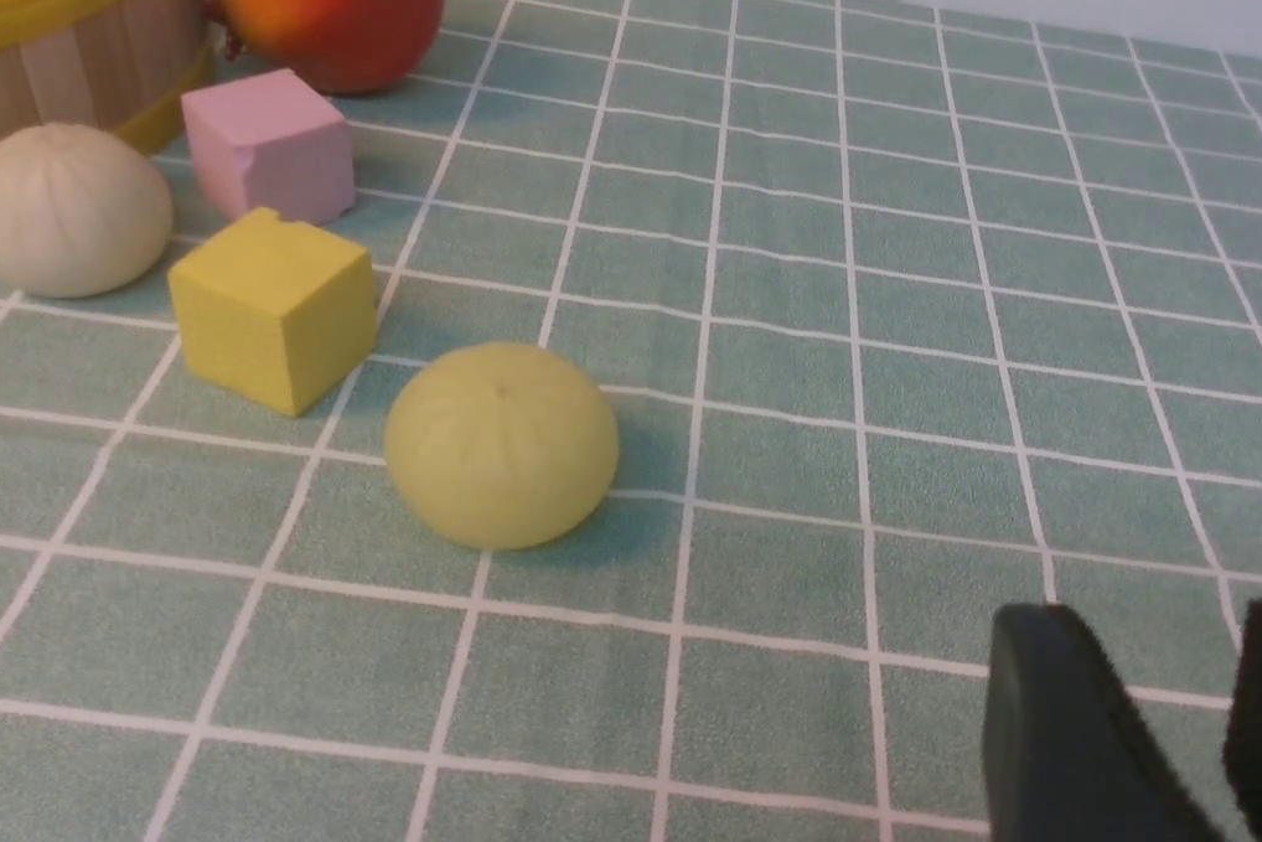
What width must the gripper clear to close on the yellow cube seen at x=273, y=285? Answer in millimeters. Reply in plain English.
The span of the yellow cube seen at x=273, y=285 from edge to edge is 54 mm.
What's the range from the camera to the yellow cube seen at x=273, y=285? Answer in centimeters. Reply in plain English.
Relative to the camera, the yellow cube seen at x=273, y=285 sits at a depth of 28.2 cm.
